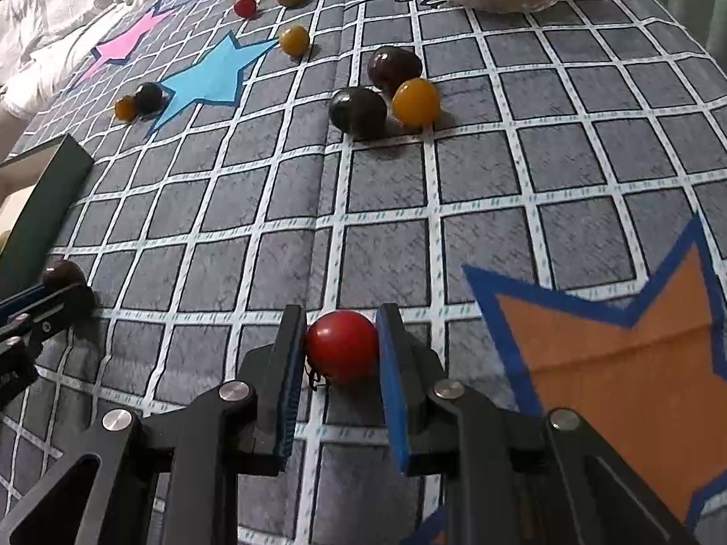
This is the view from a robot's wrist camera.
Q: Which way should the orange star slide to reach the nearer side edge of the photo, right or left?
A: right
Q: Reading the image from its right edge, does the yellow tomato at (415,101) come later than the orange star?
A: yes
